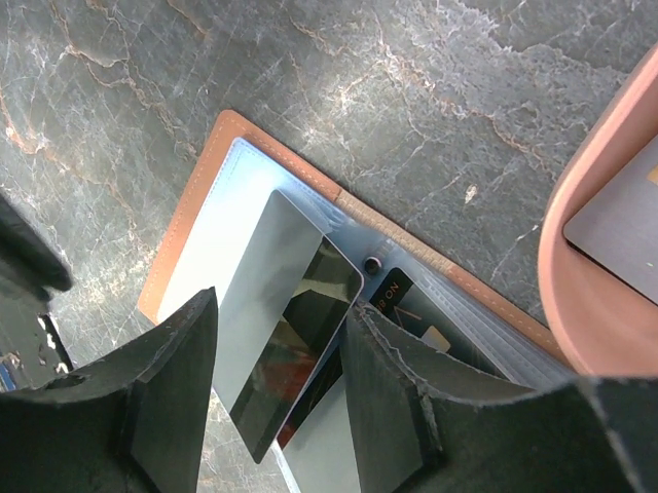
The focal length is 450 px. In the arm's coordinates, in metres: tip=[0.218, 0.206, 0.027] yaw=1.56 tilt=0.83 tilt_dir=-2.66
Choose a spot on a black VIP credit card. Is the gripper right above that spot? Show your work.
Black VIP credit card: at (400, 300)
Where the gripper would land: (287, 292)
Error right in the image ~ 0.038 m
Error up in the image ~ 0.000 m
Image right, in the arm's axes = (cos(yaw), sin(yaw)) = (cos(1.56), sin(1.56)) = (0.011, 1.000)
Image up, in the arm's axes = (-sin(yaw), cos(yaw)) = (-1.000, 0.011)
Move = error right * image right + error up * image up = 0.038 * (0.011, 1.000) + 0.000 * (-1.000, 0.011) = (0.000, 0.038) m
Target = tip + move = (0.218, 0.206) + (0.000, 0.038) = (0.218, 0.244) m
Length of the move = sqrt(0.000**2 + 0.038**2) = 0.038 m
Lined up (within 0.02 m)? 0.038 >= 0.02, so no
